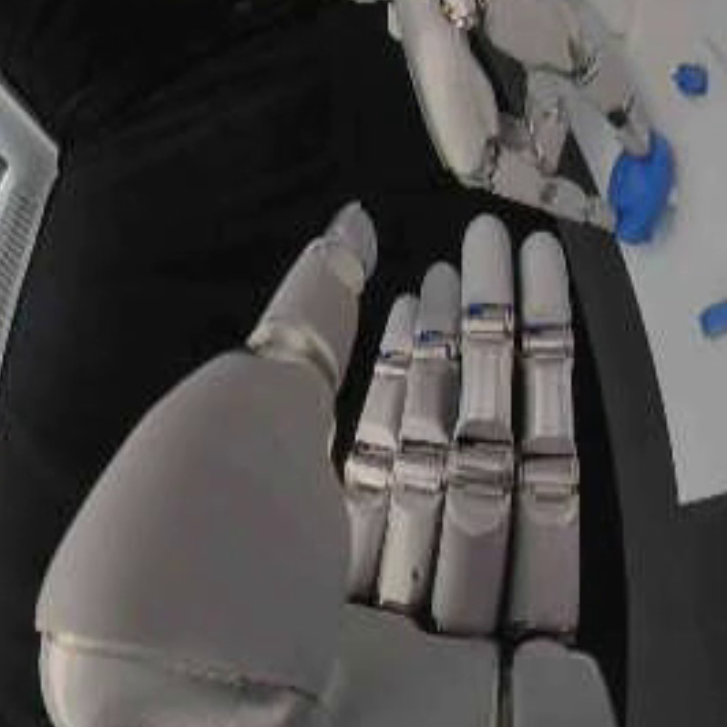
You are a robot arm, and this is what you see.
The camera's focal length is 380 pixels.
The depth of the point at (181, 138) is 1030 mm.
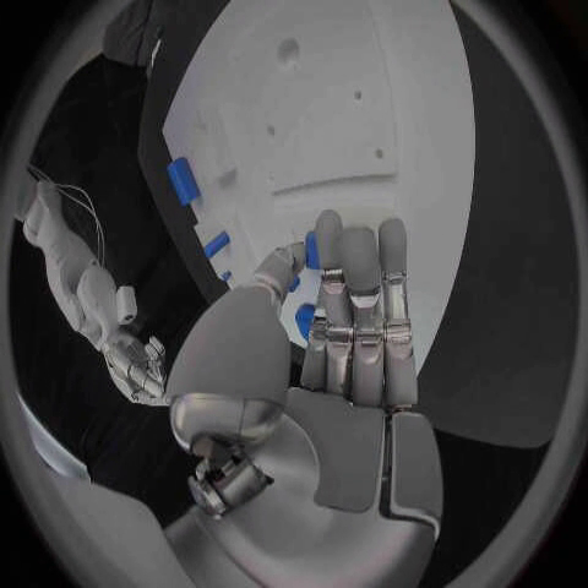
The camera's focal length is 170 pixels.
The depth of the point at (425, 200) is 82 mm.
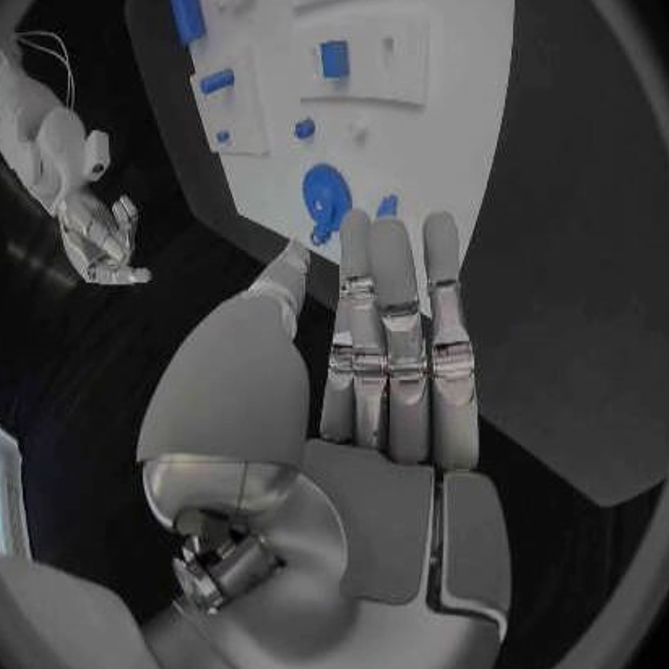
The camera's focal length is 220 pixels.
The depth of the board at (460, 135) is 111 mm.
